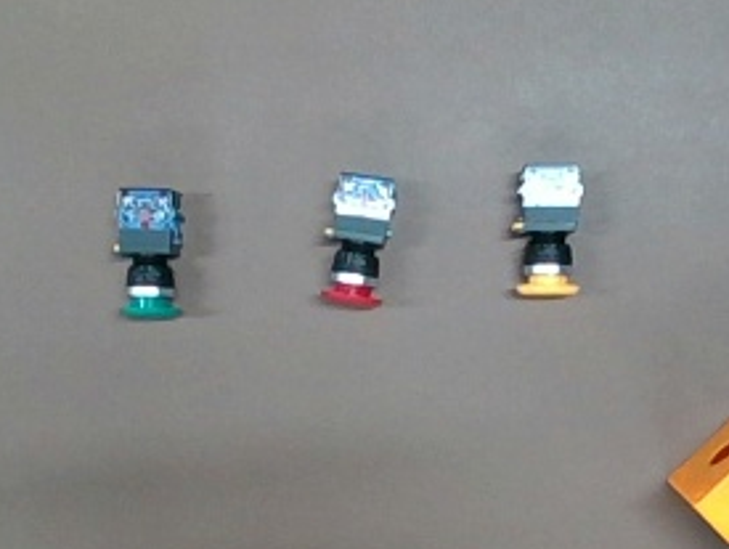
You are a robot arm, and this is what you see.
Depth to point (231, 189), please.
~66.4 cm
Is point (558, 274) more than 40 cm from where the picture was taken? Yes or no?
Yes
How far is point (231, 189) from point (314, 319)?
~9.6 cm
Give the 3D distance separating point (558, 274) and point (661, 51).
~15.1 cm
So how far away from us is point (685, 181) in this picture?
~64.4 cm
